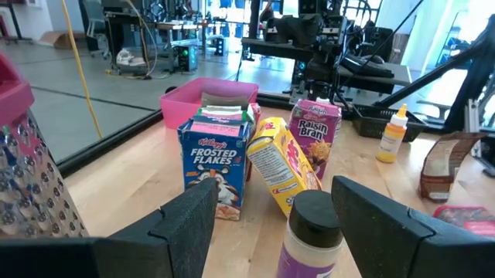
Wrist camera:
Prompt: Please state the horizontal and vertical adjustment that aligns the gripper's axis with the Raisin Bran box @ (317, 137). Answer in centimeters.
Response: It's 9.7 cm to the right and 7.5 cm down in the gripper's frame.

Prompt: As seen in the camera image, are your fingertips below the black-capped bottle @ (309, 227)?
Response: No.

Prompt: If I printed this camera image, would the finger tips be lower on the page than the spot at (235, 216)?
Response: No.

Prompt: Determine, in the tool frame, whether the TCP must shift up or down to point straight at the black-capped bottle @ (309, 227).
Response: It's down in the gripper's frame.

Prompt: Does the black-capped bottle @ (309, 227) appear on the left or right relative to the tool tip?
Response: Right!

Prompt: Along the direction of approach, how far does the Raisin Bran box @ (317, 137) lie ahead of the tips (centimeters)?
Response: Still 28.1 cm.

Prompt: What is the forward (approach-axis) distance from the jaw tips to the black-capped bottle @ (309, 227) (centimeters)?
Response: It's 5.0 cm.

